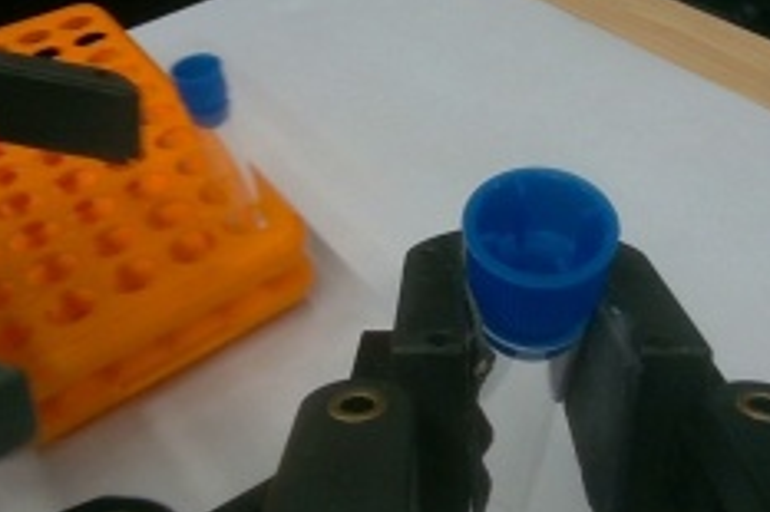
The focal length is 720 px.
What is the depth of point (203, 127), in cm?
23.3
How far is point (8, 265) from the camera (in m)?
0.260
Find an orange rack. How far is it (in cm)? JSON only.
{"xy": [100, 265], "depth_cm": 25.9}
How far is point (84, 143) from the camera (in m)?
0.197
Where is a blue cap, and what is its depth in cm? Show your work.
Pixel: (540, 216)
Opposite edges: (540, 170), (540, 358)
Size in pixels = 358 − 170 = 188 px
Real size ≈ 2.3 cm
Depth = focal length × real size / size in pixels = 720 × 2.3 / 188 = 8.8 cm
